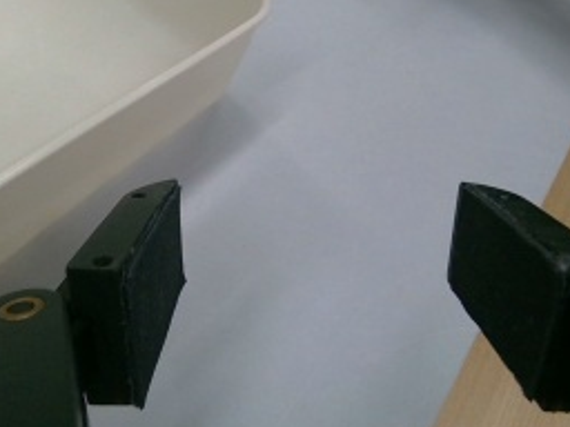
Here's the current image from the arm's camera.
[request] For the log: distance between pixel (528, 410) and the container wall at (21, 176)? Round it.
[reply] 8 inches
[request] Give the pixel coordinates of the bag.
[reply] Bag not found
